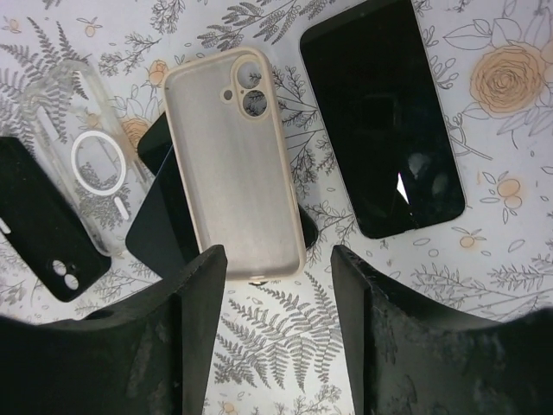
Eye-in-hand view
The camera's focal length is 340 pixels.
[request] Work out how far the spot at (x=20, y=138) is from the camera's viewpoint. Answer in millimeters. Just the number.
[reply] 299
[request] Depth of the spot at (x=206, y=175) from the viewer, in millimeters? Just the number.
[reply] 234
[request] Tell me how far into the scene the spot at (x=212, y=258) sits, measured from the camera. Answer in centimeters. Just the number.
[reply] 12.4
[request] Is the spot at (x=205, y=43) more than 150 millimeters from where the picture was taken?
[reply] yes
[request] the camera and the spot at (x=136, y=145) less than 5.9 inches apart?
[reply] no
